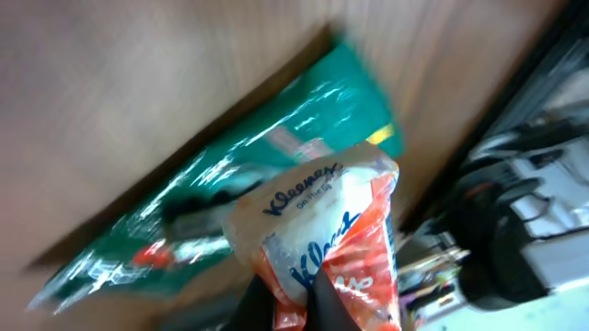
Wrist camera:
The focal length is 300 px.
If I'm looking through this camera, how far away is pixel x=262, y=199? Roughly is fine. -> 8 centimeters
Depth ordering question: pixel x=278, y=188 in front of pixel x=449, y=233 relative to the camera? -> yes
Answer this for the image: pixel x=236, y=237 closer to the camera than pixel x=484, y=266? -> yes
Guess how far pixel x=520, y=224 is from the lens. Roughly is fine. -> 34 centimeters
I want to know how far pixel x=278, y=188 is from pixel x=520, y=224. Roughly is fine. -> 37 centimeters
Tell me how far into the scene pixel x=144, y=284 sits, measured from the camera. Roughly is fine. -> 29 centimeters
how far apart pixel x=236, y=237 and pixel x=484, y=266
Roughly is fine. -> 37 centimeters
